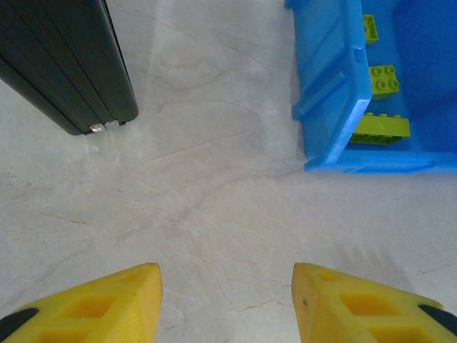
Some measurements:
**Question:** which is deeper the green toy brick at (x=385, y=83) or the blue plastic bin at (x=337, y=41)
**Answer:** the green toy brick

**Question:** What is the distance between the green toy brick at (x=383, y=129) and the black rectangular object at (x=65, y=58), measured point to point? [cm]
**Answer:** 27.1 cm

